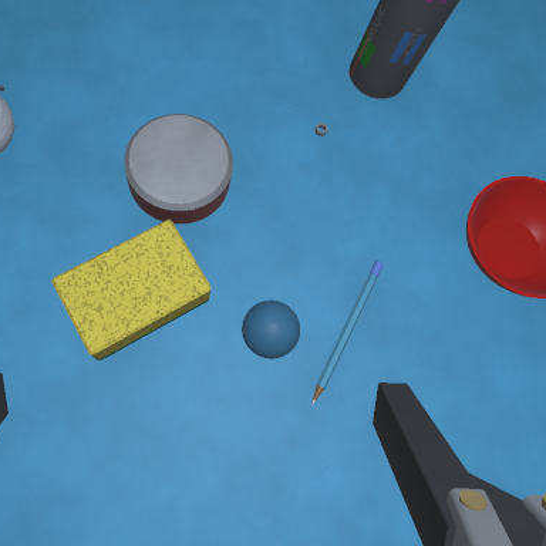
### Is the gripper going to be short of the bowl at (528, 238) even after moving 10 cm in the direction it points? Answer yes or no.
yes

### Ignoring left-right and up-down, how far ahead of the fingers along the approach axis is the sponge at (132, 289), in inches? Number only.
8.6

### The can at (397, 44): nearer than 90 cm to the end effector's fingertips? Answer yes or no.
yes

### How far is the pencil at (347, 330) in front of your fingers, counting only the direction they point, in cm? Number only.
24.1

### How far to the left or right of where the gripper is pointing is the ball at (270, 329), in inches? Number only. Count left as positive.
-1.5

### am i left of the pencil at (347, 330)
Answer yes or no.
yes

